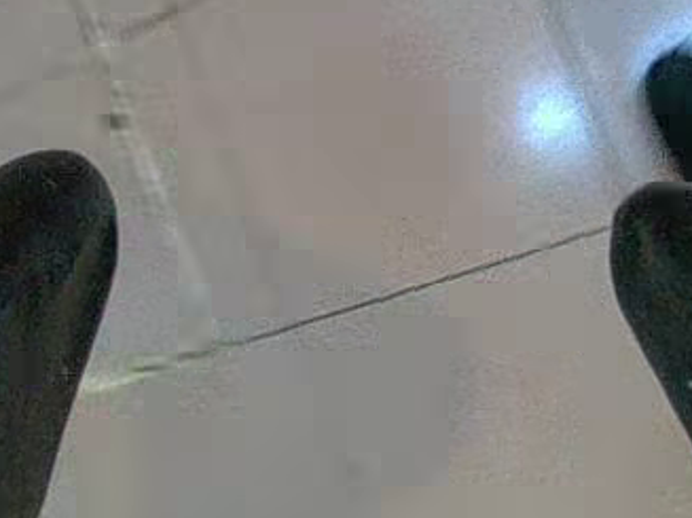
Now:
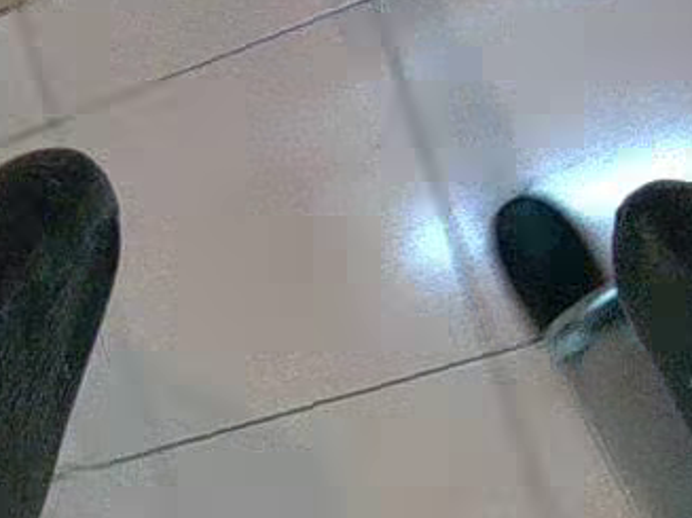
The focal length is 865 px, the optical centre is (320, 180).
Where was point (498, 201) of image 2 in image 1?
[643, 61]
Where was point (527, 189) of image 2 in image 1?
[677, 47]
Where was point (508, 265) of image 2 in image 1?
[650, 127]
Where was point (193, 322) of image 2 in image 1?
[325, 201]
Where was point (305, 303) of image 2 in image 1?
[437, 177]
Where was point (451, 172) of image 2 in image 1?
[586, 34]
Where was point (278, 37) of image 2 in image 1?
out of view
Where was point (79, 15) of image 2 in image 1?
out of view
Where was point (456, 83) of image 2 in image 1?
out of view
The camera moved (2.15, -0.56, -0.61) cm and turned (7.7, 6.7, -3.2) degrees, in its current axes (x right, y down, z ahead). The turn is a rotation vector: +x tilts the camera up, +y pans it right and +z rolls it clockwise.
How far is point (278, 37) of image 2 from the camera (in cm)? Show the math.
In image 1: out of view, so can't triangulate
Depth by eye ≈ 68.2 cm
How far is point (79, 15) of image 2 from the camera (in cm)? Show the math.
In image 1: out of view, so can't triangulate
Depth by eye ≈ 71.4 cm
